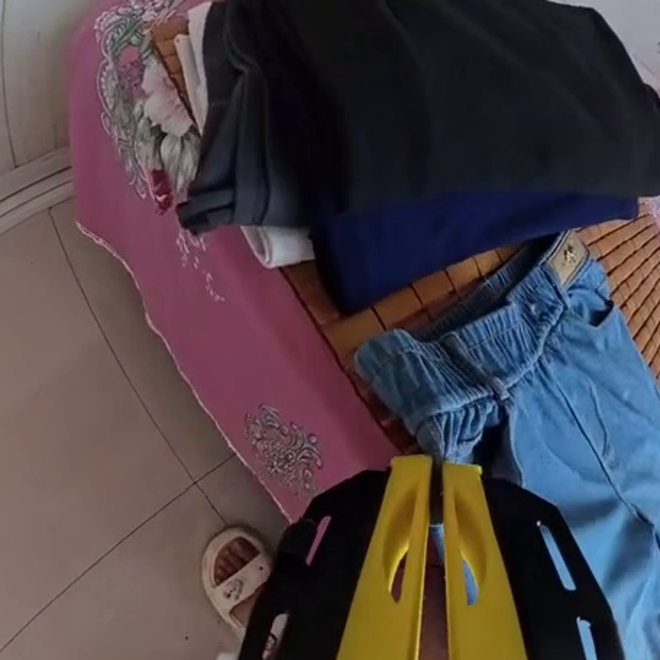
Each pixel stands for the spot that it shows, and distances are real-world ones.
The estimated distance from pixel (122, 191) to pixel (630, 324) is 64 cm.
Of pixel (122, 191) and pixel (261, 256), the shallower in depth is pixel (261, 256).
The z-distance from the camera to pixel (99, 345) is 68 cm.
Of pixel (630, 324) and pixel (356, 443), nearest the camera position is pixel (356, 443).
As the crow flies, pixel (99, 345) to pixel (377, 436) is 61 cm.
